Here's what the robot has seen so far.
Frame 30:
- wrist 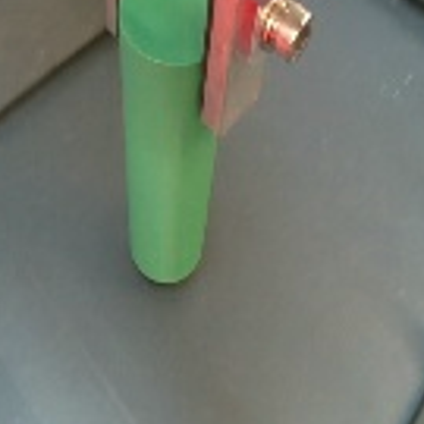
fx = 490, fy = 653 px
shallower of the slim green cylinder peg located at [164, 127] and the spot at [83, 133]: the slim green cylinder peg located at [164, 127]
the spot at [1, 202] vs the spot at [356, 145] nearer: the spot at [1, 202]
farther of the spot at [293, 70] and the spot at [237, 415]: the spot at [293, 70]
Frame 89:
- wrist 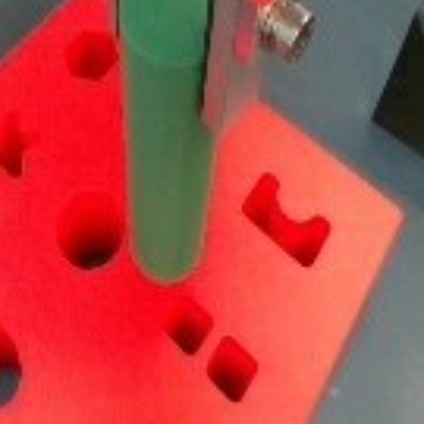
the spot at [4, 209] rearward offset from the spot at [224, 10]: 14.0 centimeters
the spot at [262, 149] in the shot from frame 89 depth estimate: 28.3 centimeters
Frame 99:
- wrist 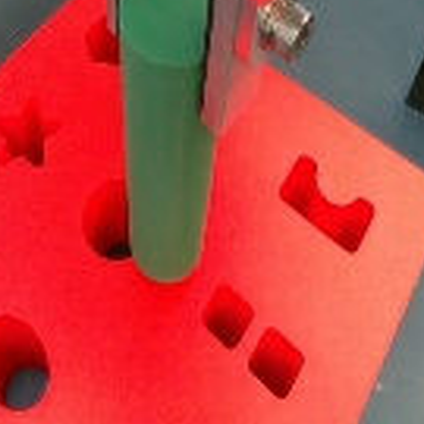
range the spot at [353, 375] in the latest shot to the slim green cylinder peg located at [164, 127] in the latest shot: 12.3 centimeters
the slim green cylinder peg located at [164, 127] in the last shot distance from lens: 14.5 centimeters
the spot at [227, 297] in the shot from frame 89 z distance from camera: 24.5 centimeters
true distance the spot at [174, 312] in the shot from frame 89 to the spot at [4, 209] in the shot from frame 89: 9.8 centimeters
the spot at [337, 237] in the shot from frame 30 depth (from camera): 24.3 centimeters
